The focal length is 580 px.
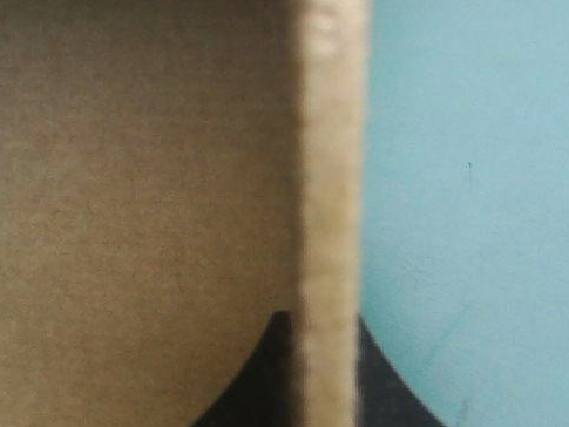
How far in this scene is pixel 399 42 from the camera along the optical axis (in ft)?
1.32

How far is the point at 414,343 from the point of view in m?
0.35

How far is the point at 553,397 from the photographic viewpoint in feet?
1.09

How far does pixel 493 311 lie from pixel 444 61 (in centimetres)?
17.1

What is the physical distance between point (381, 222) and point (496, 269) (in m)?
0.08

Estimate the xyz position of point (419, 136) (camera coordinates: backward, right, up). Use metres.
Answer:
(-0.383, 0.090, 0.051)

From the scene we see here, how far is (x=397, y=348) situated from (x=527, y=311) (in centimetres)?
8.2

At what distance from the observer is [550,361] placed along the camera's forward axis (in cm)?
33.8

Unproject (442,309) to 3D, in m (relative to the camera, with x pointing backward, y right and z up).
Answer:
(-0.353, 0.097, -0.059)

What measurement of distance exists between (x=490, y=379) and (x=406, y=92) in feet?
0.63

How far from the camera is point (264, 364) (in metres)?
0.10

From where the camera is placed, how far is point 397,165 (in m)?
0.38

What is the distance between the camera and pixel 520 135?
375 mm

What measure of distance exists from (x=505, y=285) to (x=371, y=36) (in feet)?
0.63

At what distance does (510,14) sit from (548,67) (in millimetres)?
47

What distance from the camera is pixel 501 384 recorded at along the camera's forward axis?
0.34 meters

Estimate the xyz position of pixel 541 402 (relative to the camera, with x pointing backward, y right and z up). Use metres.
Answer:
(-0.333, 0.148, -0.109)

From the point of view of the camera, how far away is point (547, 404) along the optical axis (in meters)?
0.33
